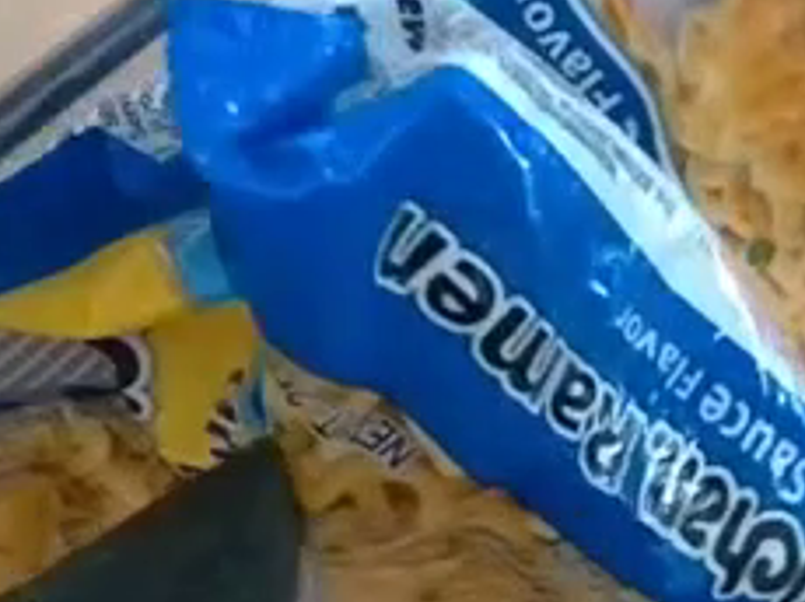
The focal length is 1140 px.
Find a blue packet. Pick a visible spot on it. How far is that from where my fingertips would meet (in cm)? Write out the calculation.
Where the fingertips would meet: pixel (598, 500), depth ≈ 10.9 cm
Blue packet: pixel (610, 533), depth ≈ 9.6 cm
Ahead = object depth - fingertip depth = 9.6 - 10.9 = -1.3 cm
Right of the fingertips ≈ 0.0 cm
Down from the fingertips ≈ 0.1 cm
Total distance = √(ahead² + right² + down²) = √((-1.3)² + 0.0² + 0.1²) = 1.3 cm
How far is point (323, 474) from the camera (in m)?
0.10
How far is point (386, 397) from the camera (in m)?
0.09
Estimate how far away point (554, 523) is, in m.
0.10
